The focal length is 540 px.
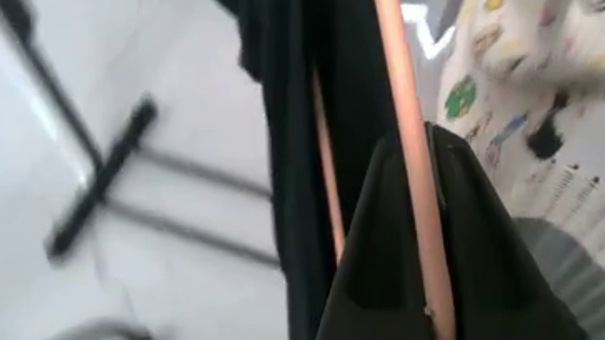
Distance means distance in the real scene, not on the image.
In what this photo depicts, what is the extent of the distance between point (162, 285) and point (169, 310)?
2.14 inches

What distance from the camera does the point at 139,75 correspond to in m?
1.385

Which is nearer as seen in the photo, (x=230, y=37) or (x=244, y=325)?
(x=244, y=325)

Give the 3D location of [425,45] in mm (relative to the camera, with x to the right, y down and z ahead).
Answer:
(337, -338, 1431)

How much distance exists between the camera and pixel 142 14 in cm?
147.3

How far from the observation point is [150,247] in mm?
1180

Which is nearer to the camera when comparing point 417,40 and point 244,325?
point 244,325

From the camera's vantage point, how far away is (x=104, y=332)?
109.9cm

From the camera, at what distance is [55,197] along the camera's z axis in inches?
48.39

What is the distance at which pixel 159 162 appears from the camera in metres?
1.275

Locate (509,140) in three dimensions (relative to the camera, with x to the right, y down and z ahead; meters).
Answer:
(0.214, -0.030, 0.536)

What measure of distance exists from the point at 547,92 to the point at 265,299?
800 millimetres

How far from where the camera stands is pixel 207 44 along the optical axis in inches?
56.46

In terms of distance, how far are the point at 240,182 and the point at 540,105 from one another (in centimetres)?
85.9

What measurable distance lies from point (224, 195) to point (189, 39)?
462 mm

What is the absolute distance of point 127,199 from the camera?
123.2 cm

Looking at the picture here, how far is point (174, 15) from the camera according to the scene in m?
1.475

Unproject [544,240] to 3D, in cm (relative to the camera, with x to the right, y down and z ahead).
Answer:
(43.7, 12.9, 93.1)

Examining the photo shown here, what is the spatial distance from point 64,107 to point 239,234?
1.383ft

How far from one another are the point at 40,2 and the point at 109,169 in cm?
55.4
